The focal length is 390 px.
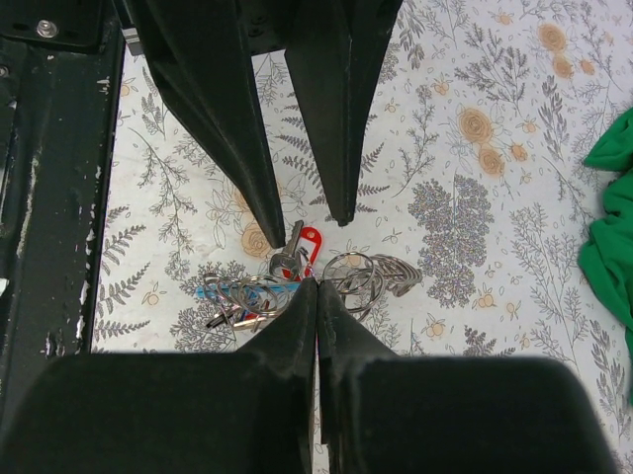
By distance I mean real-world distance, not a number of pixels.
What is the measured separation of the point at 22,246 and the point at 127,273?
72 mm

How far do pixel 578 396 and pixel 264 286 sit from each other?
0.27m

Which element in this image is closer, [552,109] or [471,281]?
[471,281]

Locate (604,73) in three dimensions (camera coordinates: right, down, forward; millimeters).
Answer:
(345, -204, 464)

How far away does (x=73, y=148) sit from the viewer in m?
0.29

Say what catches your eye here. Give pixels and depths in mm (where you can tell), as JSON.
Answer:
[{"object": "red tag", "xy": [310, 242], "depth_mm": 321}, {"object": "keyring", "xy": [358, 272]}, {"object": "light blue tag", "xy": [220, 292], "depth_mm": 292}]

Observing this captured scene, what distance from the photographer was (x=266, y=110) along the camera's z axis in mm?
341

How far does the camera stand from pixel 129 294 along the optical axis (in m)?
0.28

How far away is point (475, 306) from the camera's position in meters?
0.35

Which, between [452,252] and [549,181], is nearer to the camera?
[452,252]

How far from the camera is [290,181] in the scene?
33.1cm

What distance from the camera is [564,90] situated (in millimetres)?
439

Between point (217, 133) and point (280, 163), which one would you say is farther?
point (280, 163)

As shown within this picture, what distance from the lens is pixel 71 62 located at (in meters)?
0.31

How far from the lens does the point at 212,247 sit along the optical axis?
30.1 centimetres

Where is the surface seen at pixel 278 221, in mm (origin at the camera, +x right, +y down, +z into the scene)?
(-15, -7, 142)

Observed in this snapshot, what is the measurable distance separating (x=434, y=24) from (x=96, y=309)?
1.393ft
